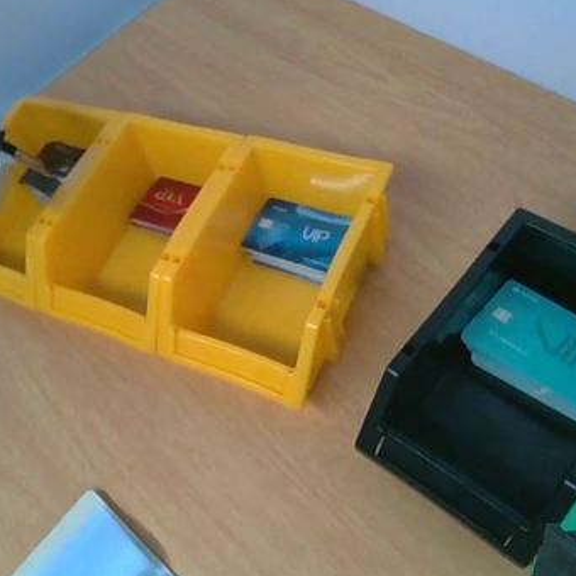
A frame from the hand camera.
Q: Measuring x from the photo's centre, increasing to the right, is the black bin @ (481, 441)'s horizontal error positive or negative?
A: Positive.
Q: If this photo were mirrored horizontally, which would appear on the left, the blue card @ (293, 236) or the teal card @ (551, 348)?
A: The teal card.
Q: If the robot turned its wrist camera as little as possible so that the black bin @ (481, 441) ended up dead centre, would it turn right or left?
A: Right.
